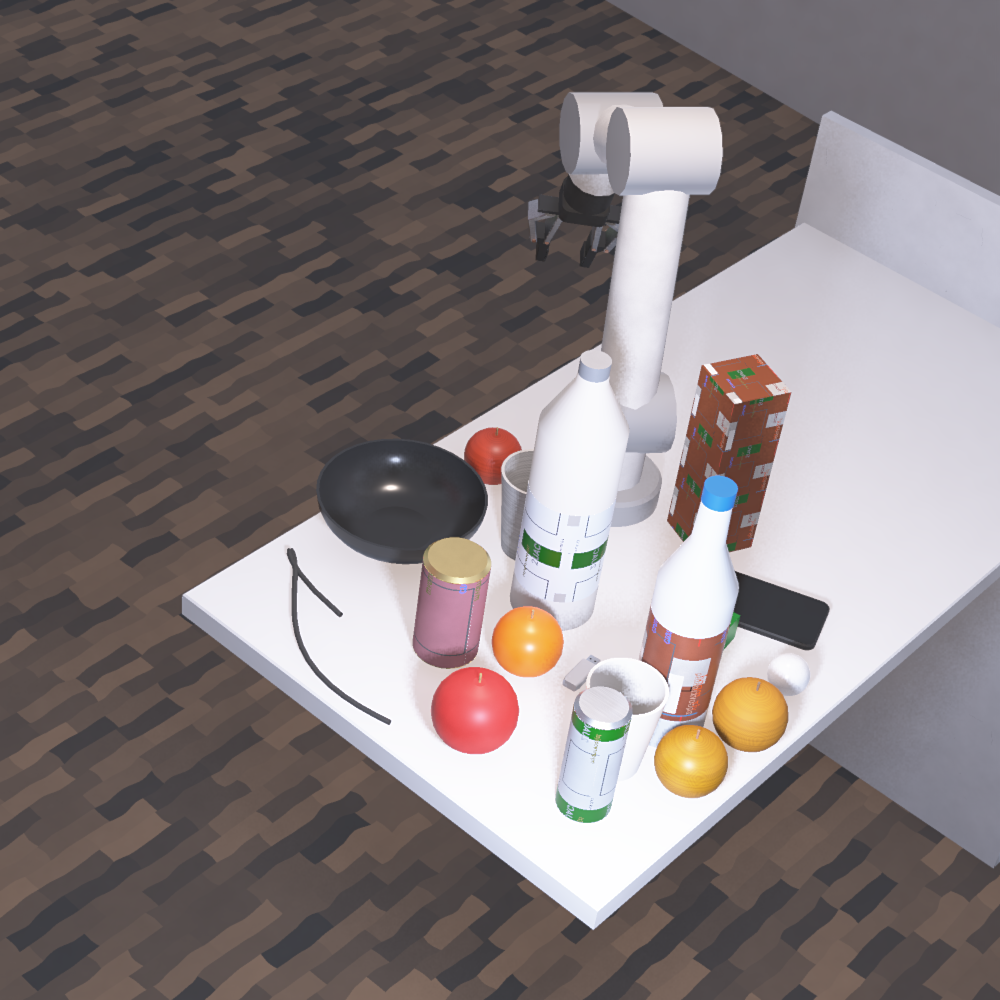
Guess how far the can at x=451, y=602 is from the lens. (Unit: meters) Just the number. Answer: 2.04
In three-dimensional space, how far apart are the can at x=451, y=602 and the bottle at x=571, y=496 in meters? Just the number. Answer: 0.15
How far off is the bottle at x=571, y=496 from whoever took this picture in meters? Just the number. Answer: 2.05
Under 2.1m from the camera, point x=447, y=40? Return a boolean. Answer: False
At what distance from the camera does point x=336, y=235 appear in meters? Just the number. Answer: 4.16
how far the box at x=731, y=443 from point x=314, y=730
(Unit: meters) Just the number. Answer: 1.17
Say the depth of point x=741, y=7. (Unit: meters) Just the number. Answer: 4.76
Next: point x=544, y=685 or point x=436, y=342, which is closer to the camera? Answer: point x=544, y=685
